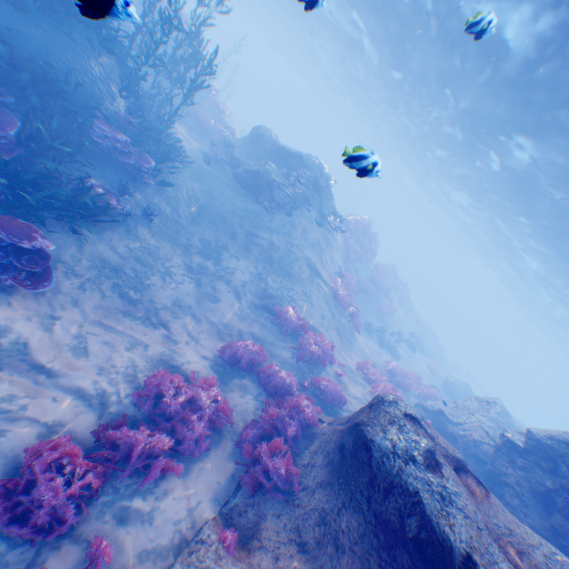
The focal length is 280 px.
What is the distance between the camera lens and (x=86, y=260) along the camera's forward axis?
754 cm

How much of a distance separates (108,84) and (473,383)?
5025 cm

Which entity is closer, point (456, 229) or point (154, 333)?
point (154, 333)

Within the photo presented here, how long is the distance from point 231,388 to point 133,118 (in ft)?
34.3

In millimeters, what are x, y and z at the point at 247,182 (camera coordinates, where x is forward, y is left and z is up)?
(15500, 2010, 5546)

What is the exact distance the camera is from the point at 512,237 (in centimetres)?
2631

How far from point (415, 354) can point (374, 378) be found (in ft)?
51.2

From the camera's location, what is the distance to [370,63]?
23.3 metres

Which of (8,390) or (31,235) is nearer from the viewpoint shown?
(8,390)

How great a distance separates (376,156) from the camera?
4.27 m

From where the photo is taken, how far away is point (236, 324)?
10.3 meters

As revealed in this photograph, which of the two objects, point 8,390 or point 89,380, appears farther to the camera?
point 89,380

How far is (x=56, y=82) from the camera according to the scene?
786cm

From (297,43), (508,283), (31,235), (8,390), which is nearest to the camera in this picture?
(8,390)

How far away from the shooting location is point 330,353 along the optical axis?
1122 cm

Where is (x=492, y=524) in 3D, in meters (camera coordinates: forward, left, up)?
(4.25, -3.10, -3.59)

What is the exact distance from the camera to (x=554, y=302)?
100.0ft

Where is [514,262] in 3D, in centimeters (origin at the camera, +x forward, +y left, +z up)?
(3150, -2545, 241)

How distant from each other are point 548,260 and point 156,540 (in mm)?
31019

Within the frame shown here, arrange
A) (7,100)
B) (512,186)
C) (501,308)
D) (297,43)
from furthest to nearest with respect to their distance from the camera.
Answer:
(501,308)
(297,43)
(512,186)
(7,100)

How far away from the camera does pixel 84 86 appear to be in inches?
352

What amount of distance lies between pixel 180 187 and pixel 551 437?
15.0 m

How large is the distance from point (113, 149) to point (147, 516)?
10.2 m
